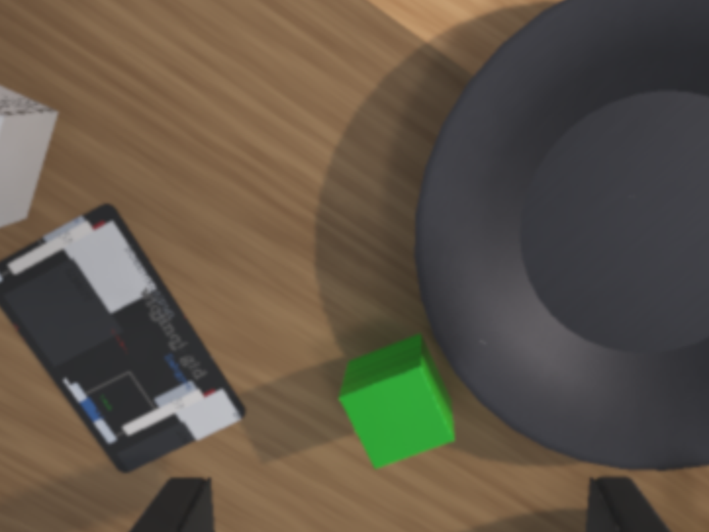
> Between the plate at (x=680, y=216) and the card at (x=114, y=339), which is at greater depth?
The card
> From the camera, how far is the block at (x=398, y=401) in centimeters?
19.4 centimetres
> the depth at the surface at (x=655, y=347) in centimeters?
20.4 centimetres
